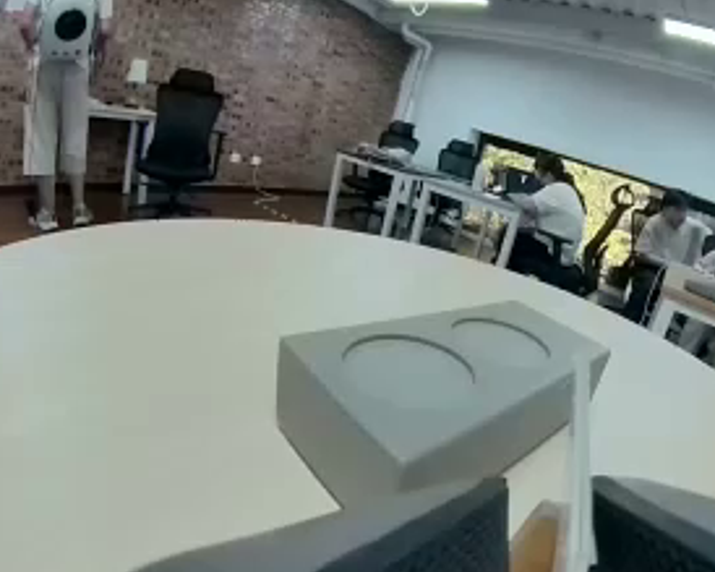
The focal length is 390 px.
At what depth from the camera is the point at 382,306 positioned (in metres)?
0.46

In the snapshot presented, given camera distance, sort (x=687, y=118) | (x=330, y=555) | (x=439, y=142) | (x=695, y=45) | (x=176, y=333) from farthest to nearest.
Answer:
(x=439, y=142) → (x=687, y=118) → (x=695, y=45) → (x=176, y=333) → (x=330, y=555)

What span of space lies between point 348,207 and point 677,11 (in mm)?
3540

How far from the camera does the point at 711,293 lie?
0.85 metres

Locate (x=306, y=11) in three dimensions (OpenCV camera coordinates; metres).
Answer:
(-0.664, -2.549, 3.516)

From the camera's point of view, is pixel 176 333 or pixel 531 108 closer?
pixel 176 333

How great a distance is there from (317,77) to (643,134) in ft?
10.62

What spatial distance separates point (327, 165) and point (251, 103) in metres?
1.08

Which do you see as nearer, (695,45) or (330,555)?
(330,555)

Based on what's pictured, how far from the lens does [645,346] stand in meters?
0.45

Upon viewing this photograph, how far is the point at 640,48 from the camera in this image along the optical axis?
2207mm

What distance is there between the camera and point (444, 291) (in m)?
0.54

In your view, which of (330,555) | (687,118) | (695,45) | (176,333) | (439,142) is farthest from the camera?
(439,142)

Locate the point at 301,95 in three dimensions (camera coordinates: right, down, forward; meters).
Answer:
(-0.644, -1.848, 3.899)

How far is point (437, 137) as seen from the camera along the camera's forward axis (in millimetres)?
4296

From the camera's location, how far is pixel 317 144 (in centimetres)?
425.3

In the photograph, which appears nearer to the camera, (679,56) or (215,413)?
(215,413)

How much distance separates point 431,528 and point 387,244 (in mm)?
640

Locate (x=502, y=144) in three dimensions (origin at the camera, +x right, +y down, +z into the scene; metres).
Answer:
(1.410, -1.489, 3.761)

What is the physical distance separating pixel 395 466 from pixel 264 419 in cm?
13.1

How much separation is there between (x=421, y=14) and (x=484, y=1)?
1.02 meters

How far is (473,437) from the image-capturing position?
18.4 cm

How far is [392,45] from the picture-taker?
13.745 ft
